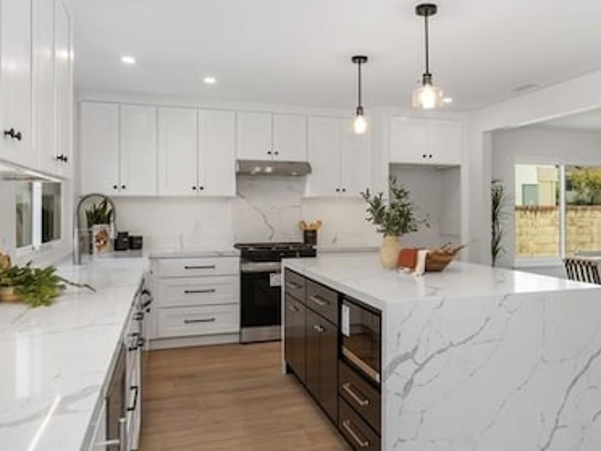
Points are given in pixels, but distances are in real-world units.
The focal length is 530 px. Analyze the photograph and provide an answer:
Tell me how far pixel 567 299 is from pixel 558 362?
0.97 ft

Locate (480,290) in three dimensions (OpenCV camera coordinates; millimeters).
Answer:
(833, 298, 2379)

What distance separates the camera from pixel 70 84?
2.61 m

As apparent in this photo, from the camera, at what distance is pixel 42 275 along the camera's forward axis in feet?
7.25

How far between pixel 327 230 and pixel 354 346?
3.44 metres

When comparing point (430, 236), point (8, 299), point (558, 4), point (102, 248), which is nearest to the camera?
point (8, 299)

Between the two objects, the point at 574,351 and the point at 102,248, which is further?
the point at 102,248

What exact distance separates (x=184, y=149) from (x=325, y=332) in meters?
2.94

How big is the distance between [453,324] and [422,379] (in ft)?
0.87

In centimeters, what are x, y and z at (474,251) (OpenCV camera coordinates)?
(199, 30, 590)

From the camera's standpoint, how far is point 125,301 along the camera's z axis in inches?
87.8

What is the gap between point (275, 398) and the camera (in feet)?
12.1

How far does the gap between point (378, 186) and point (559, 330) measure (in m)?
3.60

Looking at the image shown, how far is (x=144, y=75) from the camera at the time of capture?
4.51 m

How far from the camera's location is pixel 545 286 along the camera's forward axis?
2437 millimetres

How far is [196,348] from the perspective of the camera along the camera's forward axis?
5.19 meters

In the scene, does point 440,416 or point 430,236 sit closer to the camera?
point 440,416

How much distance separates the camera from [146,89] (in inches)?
199

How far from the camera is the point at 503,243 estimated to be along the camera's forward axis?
6.69 meters

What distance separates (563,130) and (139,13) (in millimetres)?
5771

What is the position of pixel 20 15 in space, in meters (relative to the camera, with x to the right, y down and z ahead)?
(-0.87, -0.66, 1.73)

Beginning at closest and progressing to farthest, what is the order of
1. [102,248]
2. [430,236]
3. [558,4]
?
[558,4] → [102,248] → [430,236]
